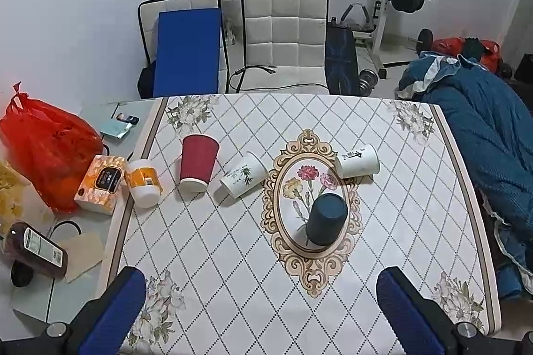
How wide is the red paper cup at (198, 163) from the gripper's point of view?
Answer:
74 mm
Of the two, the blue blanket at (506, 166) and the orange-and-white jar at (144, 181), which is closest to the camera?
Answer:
The orange-and-white jar
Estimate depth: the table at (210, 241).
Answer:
575 mm
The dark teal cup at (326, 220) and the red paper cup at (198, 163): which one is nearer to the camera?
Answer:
The dark teal cup
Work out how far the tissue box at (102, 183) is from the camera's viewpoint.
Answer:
602 mm
